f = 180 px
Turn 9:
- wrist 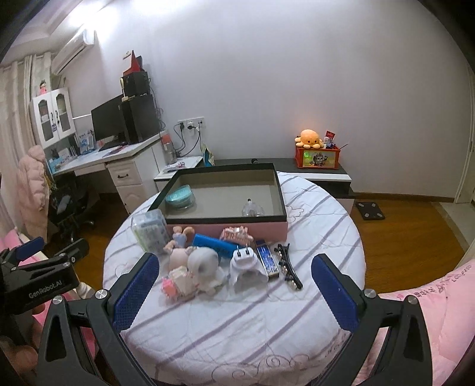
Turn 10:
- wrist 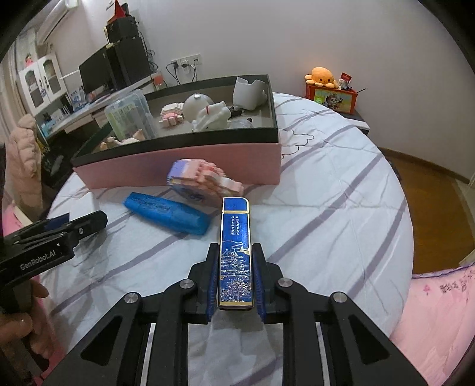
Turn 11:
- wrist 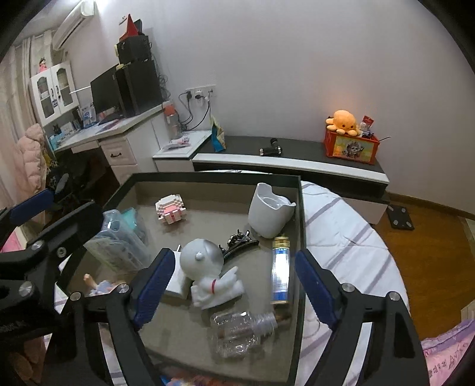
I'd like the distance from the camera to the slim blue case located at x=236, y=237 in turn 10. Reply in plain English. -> 11.2 cm.
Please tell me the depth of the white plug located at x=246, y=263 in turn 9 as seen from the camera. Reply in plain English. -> I'd say 24.9 cm.
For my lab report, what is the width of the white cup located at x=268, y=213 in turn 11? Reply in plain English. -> 5.0 cm wide.
